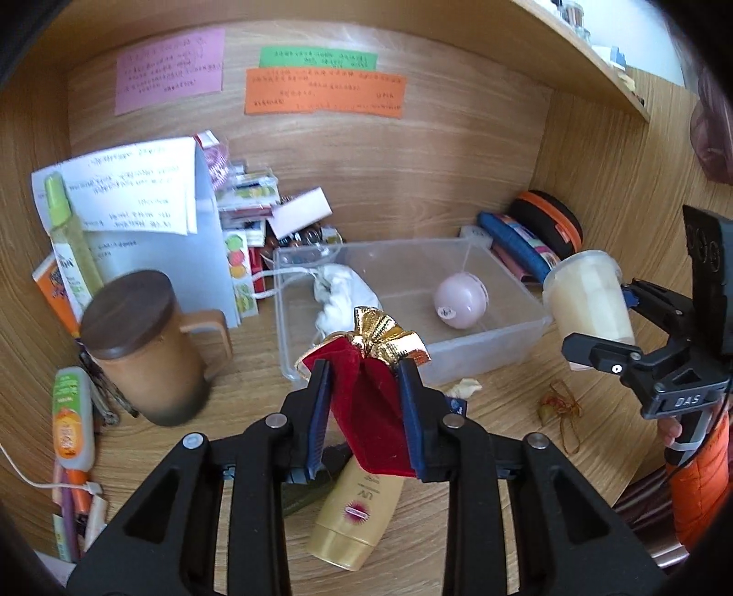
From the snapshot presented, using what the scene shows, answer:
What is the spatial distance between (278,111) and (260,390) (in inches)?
12.40

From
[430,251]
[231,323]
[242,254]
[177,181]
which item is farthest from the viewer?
[430,251]

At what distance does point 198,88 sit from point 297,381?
33.6 cm

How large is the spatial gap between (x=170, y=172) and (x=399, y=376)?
18.9cm

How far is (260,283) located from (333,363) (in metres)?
0.208

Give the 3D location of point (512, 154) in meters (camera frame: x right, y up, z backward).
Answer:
(0.271, 0.265, -0.424)

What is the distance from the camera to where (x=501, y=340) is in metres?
0.232

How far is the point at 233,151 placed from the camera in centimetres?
28.8

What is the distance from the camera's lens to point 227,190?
0.801ft

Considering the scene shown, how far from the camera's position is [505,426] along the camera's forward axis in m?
0.231

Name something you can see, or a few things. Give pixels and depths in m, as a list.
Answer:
- red pouch [369,404]: 0.113 m

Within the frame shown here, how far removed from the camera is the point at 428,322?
1.090 feet

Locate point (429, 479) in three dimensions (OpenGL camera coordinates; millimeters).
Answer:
(17, -50, -64)

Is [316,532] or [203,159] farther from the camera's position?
[203,159]

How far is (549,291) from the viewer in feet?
0.554

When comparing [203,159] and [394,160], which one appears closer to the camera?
[203,159]

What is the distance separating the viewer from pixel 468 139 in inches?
15.16

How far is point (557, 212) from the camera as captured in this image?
38.1 cm
